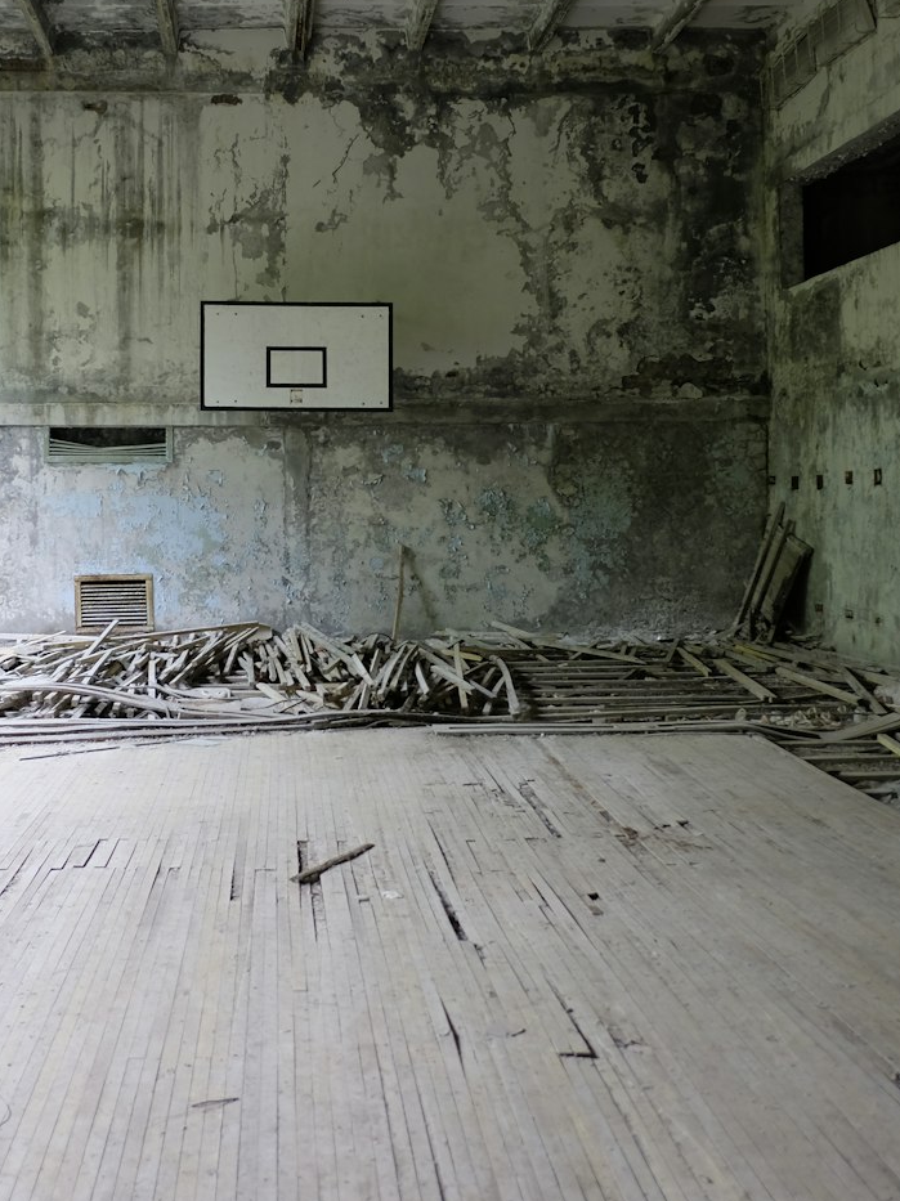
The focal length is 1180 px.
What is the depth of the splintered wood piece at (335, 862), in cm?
491.8
